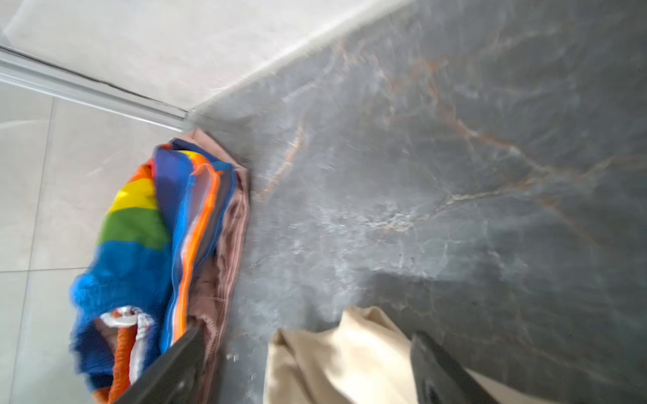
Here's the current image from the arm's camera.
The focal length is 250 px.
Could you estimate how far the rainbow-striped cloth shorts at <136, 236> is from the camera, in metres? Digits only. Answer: 0.240
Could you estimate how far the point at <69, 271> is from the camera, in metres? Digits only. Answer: 0.411
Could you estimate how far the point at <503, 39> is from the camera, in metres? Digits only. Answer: 0.116
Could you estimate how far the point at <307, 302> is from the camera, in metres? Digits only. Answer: 0.185
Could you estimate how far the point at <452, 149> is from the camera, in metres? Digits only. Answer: 0.126
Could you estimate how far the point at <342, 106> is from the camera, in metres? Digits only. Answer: 0.178
